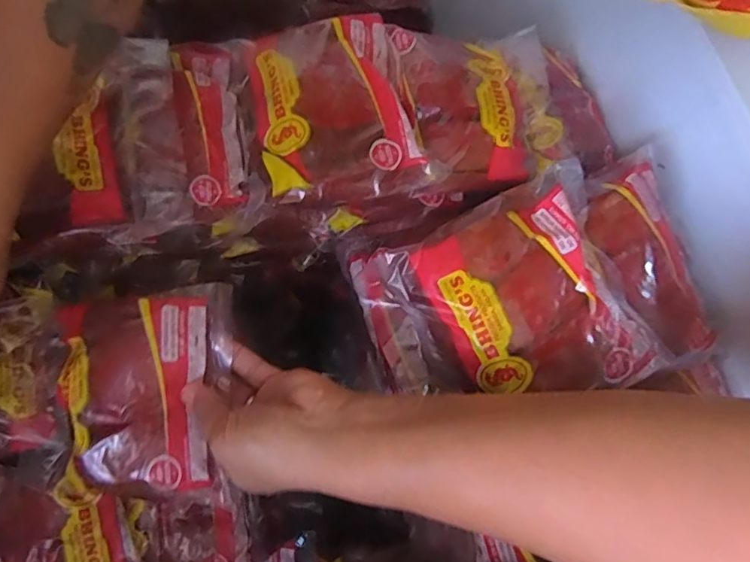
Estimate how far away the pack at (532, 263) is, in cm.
31.3
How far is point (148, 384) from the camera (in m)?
0.323
